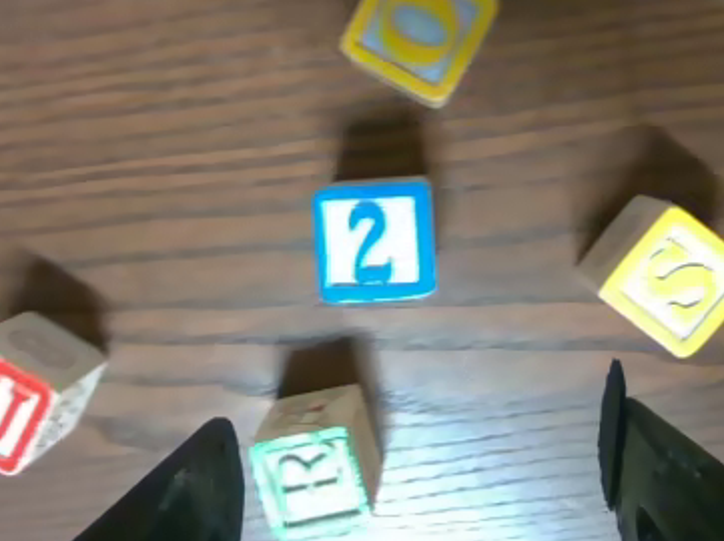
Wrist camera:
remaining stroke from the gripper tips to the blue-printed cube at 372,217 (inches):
3.2
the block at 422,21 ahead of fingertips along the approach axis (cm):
9.3
